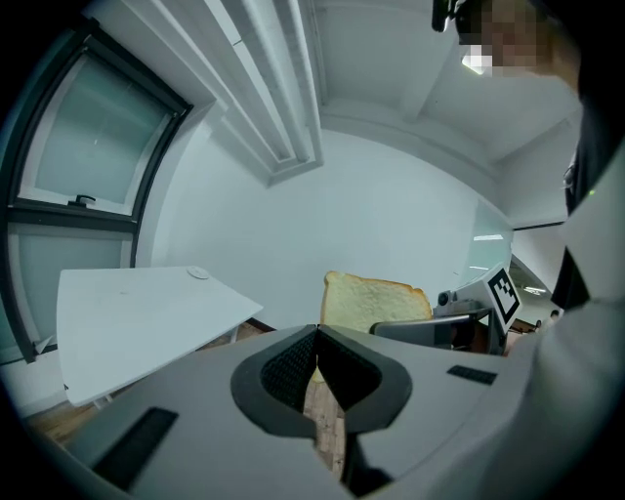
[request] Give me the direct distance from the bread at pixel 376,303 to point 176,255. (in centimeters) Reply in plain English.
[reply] I'd say 118 cm.
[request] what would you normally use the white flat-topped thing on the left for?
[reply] putting things on, like a table
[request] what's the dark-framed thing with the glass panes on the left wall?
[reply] a window
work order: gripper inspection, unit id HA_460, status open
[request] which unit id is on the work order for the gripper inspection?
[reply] the unit id on the work order is HA_460.
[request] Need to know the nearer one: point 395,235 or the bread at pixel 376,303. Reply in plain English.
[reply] The bread at pixel 376,303.
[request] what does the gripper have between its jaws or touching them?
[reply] looks like a slice of bread
